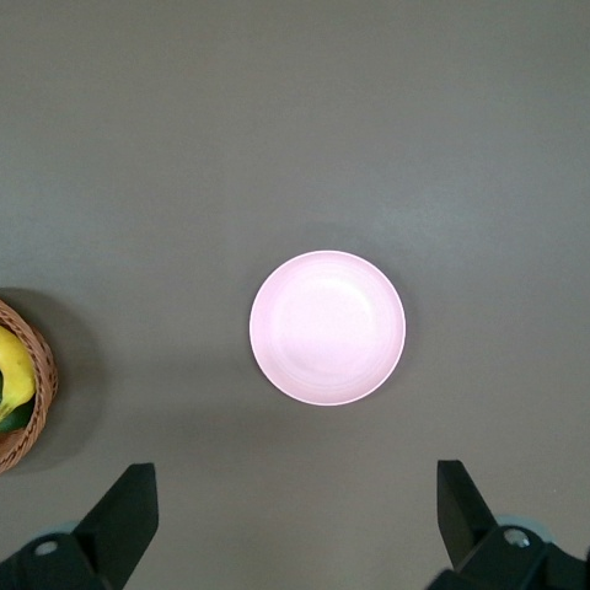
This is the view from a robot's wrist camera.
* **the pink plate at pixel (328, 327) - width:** 19.8 centimetres.
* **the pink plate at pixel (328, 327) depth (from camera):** 61.9 centimetres.
